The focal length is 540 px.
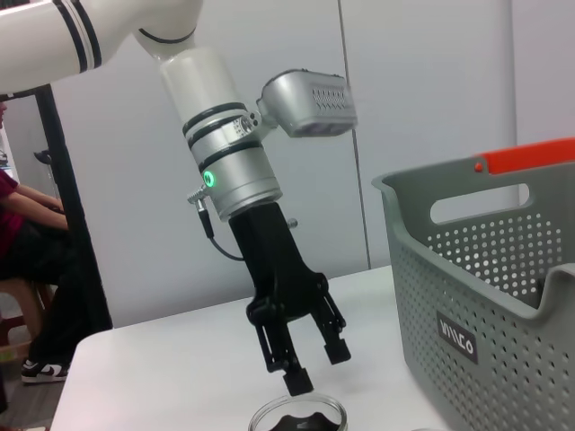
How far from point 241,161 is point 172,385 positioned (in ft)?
0.905

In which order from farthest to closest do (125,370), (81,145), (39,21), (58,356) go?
(58,356) → (81,145) → (125,370) → (39,21)

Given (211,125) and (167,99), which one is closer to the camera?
(211,125)

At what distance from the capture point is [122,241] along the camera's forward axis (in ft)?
2.511

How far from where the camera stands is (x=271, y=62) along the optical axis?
0.737 m

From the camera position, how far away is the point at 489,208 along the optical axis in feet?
2.792

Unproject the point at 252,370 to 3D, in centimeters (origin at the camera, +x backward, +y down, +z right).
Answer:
(-58.2, 16.2, -4.2)

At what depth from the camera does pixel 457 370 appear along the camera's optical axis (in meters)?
0.404

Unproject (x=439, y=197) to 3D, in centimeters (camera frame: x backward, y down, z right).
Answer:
(-54.9, -2.1, 14.8)

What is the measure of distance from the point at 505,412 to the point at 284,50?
0.543 m

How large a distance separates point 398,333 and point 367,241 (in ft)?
0.773

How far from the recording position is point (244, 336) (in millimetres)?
661

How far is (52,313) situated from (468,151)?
157.9 cm

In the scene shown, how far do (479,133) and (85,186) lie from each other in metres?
0.568

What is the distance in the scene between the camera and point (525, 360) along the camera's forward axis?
313 millimetres

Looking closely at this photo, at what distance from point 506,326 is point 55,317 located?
1.845 meters

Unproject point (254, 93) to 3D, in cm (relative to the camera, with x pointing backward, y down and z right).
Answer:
(-74.4, -17.1, -5.2)

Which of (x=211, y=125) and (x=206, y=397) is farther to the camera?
(x=206, y=397)

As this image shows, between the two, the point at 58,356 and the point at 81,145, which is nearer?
the point at 81,145

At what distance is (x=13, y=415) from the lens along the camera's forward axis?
1793mm

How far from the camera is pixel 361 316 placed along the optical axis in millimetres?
664

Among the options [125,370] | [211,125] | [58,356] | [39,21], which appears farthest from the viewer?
[58,356]

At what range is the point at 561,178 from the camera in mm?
564
